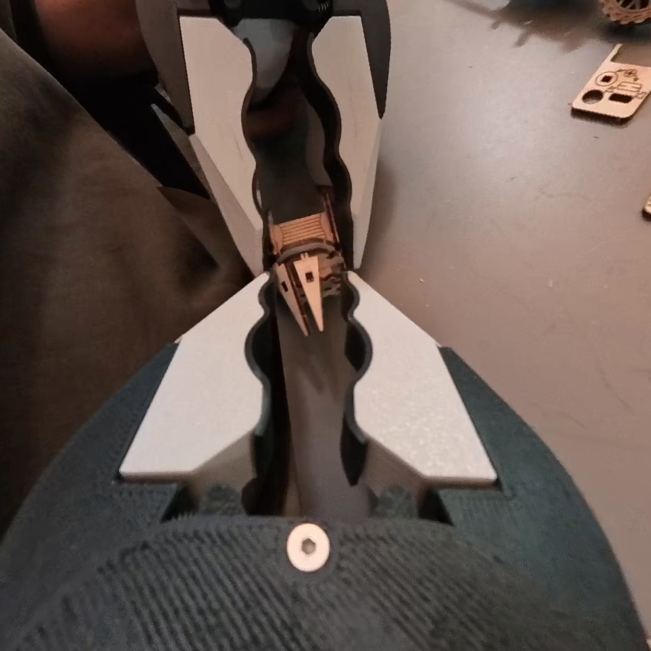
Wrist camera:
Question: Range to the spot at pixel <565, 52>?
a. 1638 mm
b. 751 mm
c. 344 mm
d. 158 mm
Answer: d

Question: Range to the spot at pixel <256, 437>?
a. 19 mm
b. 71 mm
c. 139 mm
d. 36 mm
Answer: b

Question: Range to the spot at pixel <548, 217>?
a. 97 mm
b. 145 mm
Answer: b

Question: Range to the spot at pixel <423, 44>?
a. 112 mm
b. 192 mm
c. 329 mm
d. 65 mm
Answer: b

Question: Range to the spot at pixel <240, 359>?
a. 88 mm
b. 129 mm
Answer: a

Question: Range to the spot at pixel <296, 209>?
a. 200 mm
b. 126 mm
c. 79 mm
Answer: a

